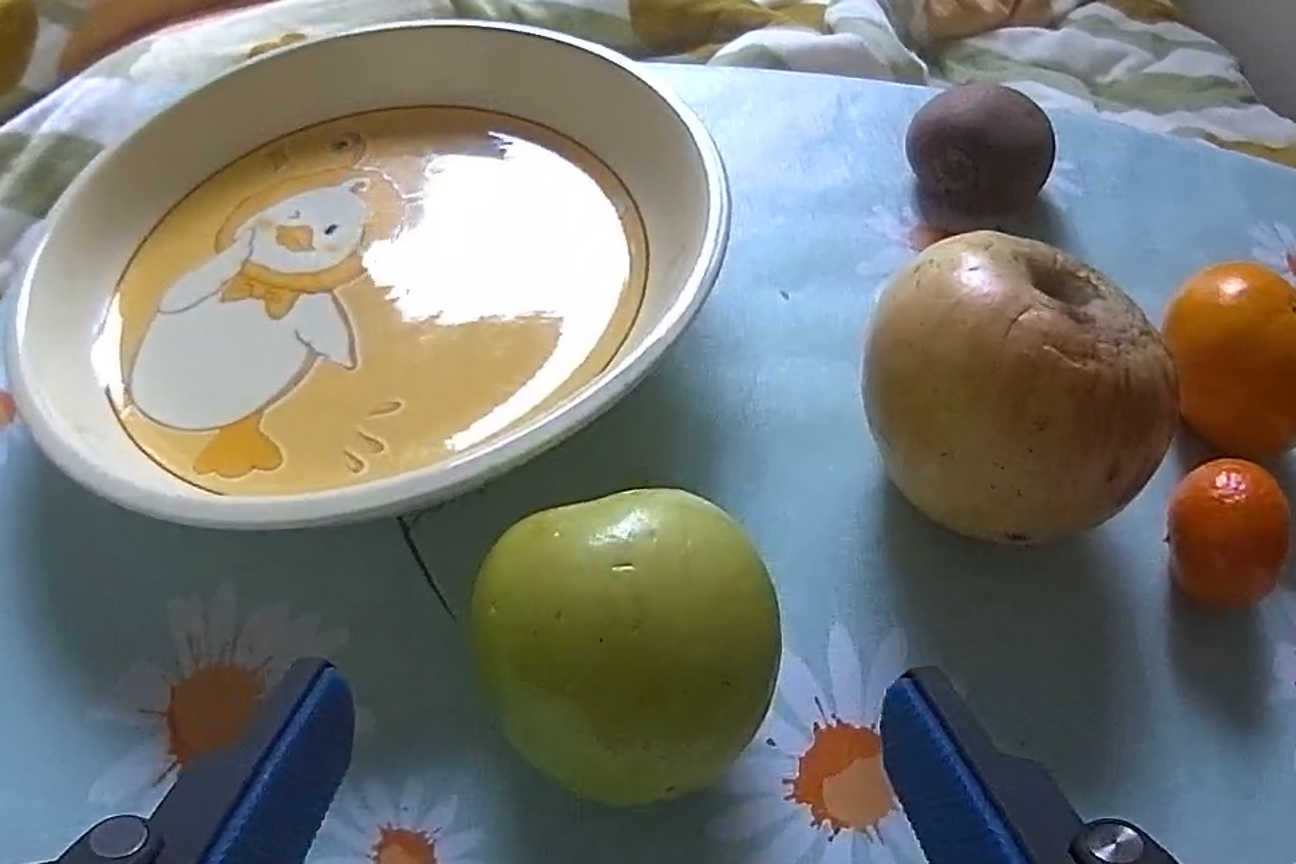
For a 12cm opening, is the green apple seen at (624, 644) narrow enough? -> Yes.
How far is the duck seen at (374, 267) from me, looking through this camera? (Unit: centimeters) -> The duck seen at (374, 267) sits about 22.6cm away.
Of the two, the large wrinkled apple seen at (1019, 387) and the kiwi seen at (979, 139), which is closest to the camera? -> The large wrinkled apple sits closer.
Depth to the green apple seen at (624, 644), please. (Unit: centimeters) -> It's about 12.3cm away.
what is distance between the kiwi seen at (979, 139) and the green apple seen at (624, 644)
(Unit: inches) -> Around 8.2in.
